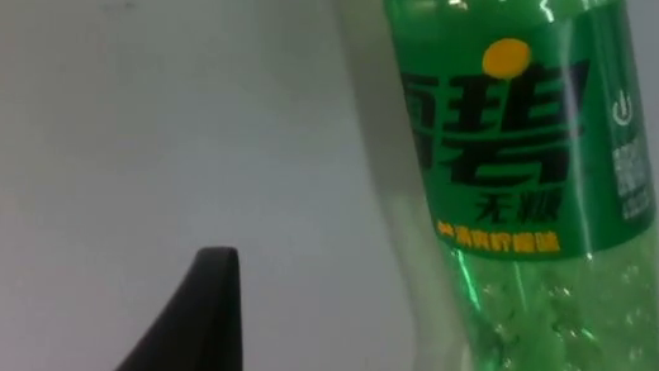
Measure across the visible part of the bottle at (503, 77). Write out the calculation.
Real span ≈ 5.7 cm
Edge pixels: (405, 92), (632, 58)
Span in the image = √((632 − 405)² + (92 − 58)²) = 230 px
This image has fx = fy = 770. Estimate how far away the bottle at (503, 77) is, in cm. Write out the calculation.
Depth = focal length × real span ÷ span in the image = 770 × 5.7 ÷ 230 = 19.1 cm
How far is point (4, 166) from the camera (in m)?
0.213
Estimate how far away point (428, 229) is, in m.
0.251
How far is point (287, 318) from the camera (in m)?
0.241
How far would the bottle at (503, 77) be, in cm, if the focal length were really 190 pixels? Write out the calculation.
Depth = focal length × real span ÷ span in the image = 190 × 5.7 ÷ 230 = 4.7 cm
